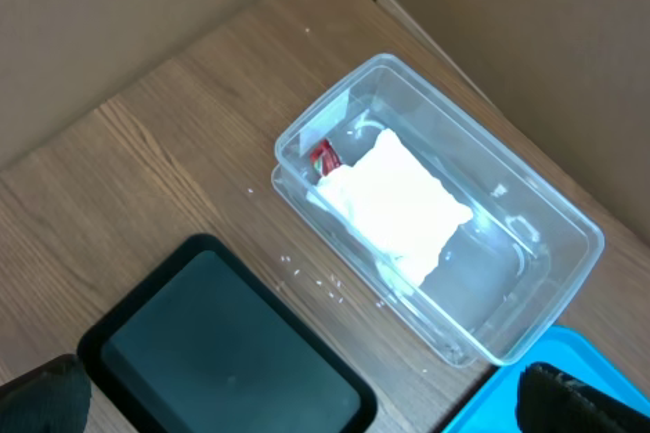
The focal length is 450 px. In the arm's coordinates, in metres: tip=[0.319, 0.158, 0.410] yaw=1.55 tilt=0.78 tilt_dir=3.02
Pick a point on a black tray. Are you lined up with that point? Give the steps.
Black tray: at (223, 378)
Going straight down, the gripper lands at: (265, 372)
Offset right in the picture: about -0.045 m
Offset up in the picture: about -0.007 m
Picture right, in the arm's axes = (cos(yaw), sin(yaw)) = (cos(1.55), sin(1.55)) = (0.021, 1.000)
Picture up, in the arm's axes = (-sin(yaw), cos(yaw)) = (-1.000, 0.021)
Move = offset right * picture right + offset up * picture up = -0.045 * (0.021, 1.000) + (-0.007) * (-1.000, 0.021) = (0.006, -0.045) m
New position = tip + move = (0.319, 0.158) + (0.006, -0.045) = (0.325, 0.113) m
Length of the move = sqrt(0.006^2 + (-0.045)^2) = 0.045 m
Lined up (within 0.02 m)? 0.045 >= 0.02, so no
